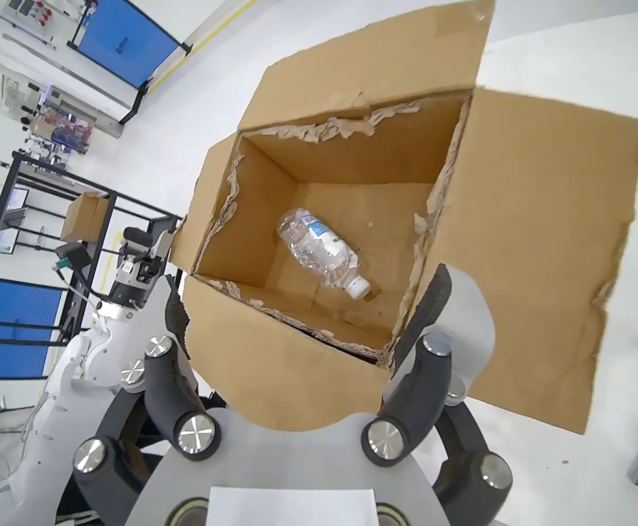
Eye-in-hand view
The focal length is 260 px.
Q: Give me the depth of point (332, 350). I need it in inches. Answer in JSON.
A: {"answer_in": 9.2}
Q: Who is nearer to the camera, point (208, 136) or point (564, 411)? Answer in JSON.
A: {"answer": "point (564, 411)"}
Q: Tell me the distance between point (208, 136) and point (564, 411). I need it in inches. Answer in JSON.
A: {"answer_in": 105.4}
Q: Judging by depth only, is point (84, 379) nearer to the viewer than point (152, 196)? Answer in JSON.
A: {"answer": true}
Q: Point (369, 140) and point (291, 41): which of them is farther from the lens? Answer in JSON.
A: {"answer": "point (291, 41)"}
Q: How distant is point (291, 41) from point (152, 196) in inches? Answer in JSON.
A: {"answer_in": 78.5}
